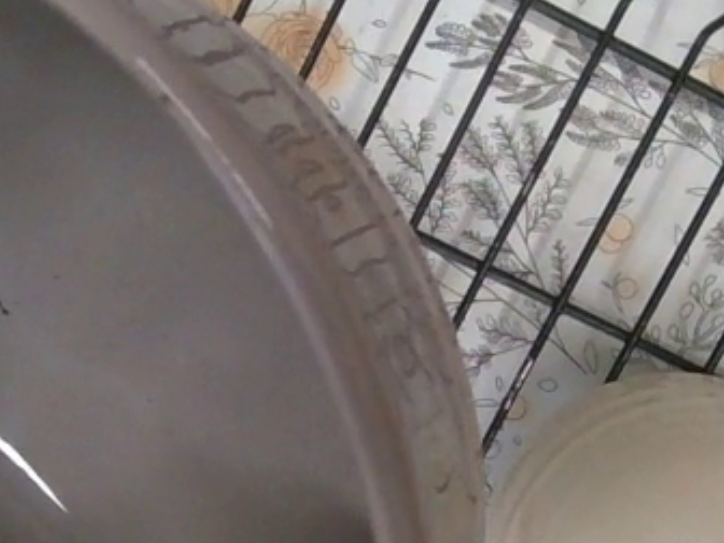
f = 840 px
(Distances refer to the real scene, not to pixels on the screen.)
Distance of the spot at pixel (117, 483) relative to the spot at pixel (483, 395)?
0.170 meters
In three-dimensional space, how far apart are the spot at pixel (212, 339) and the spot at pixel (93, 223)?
0.025 meters
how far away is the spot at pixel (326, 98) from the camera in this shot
0.280 meters
